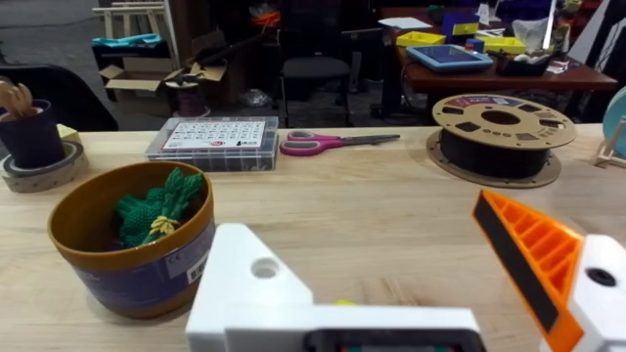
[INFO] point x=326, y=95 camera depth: 3.31 m
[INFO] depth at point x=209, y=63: 3.08 m
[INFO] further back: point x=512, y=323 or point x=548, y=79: point x=548, y=79
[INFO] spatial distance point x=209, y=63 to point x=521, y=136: 2.99 m
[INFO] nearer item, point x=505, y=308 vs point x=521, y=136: point x=505, y=308
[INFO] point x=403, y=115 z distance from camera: 2.87 m
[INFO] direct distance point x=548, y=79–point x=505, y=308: 1.16 m
